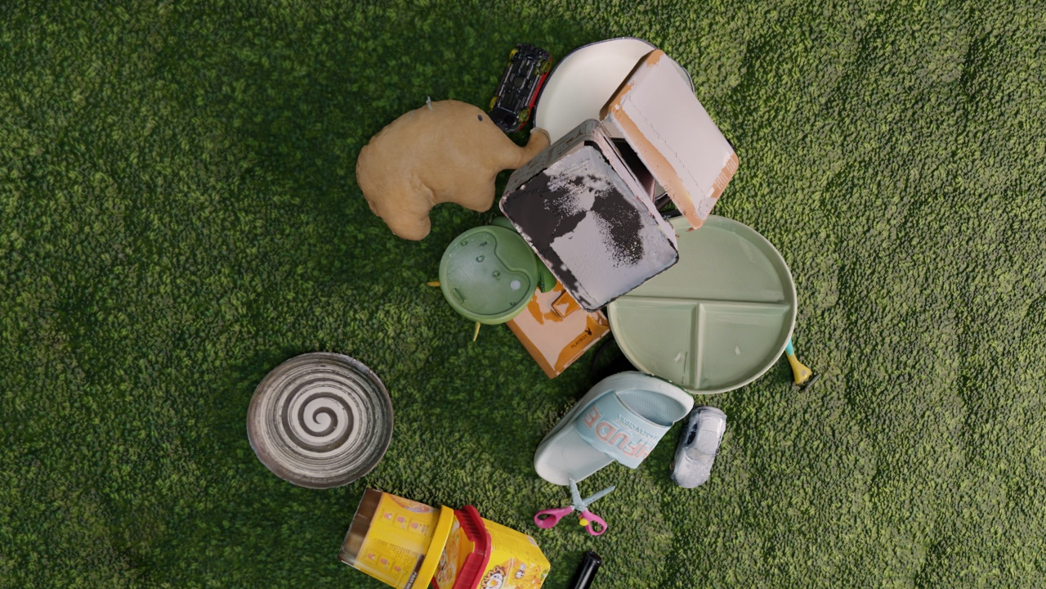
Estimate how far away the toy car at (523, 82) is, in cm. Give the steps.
Edge pixels: (537, 46), (503, 131)
True span across the view ≈ 10.9 cm
Apparent span = sqrt((537 - 503)^2 + (131 - 46)^2) = 92 px
Focal length ≈ 750 px
Depth = focal length * true span / apparent span = 750 * 10.9 / 92 = 88.9 cm
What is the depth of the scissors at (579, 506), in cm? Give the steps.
Edge pixels: (535, 514), (607, 527)
True span across the view ≈ 9.7 cm
Apparent span = sqrt((607 - 535)^2 + (527 - 514)^2) = 73 px
Depth = focal length * true span / apparent span = 750 * 9.7 / 73 = 99.7 cm
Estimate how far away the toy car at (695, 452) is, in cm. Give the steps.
Edge pixels: (711, 406), (684, 487)
True span across the view ≈ 11.8 cm
Apparent span = sqrt((711 - 684)^2 + (487 - 406)^2) = 85 px
Depth = focal length * true span / apparent span = 750 * 11.8 / 85 = 104.1 cm
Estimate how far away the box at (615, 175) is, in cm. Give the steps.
Edge pixels: (540, 260), (706, 110)
True span across the view ≈ 24.9 cm
Apparent span = sqrt((706 - 540)^2 + (260 - 110)^2) = 224 px
Depth = focal length * true span / apparent span = 750 * 24.9 / 224 = 83.4 cm
